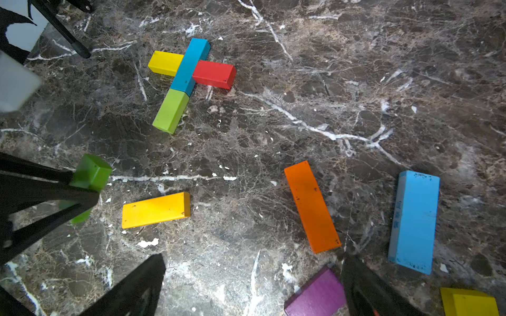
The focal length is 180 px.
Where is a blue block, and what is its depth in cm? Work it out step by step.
Location: (413, 226)
Endpoints: (409, 267), (421, 173)
Size in pixels = √((421 − 409)² + (267 − 173)²) = 95 px
Real size ≈ 8.5 cm
Distance from the camera = focal length × real size / size in pixels = 180 × 8.5 / 95 = 16.1 cm
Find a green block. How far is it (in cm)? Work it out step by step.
Location: (174, 103)
Endpoints: (162, 130), (180, 91)
Size in pixels = √((180 − 162)² + (130 − 91)²) = 43 px
Real size ≈ 6.1 cm
Distance from the camera = focal length × real size / size in pixels = 180 × 6.1 / 43 = 25.5 cm
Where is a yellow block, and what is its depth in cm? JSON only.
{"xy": [169, 207], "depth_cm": 22.4}
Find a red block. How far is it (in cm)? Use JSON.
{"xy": [211, 74], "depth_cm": 26.2}
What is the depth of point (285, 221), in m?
0.207
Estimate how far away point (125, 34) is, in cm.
34.8
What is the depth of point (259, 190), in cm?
22.2
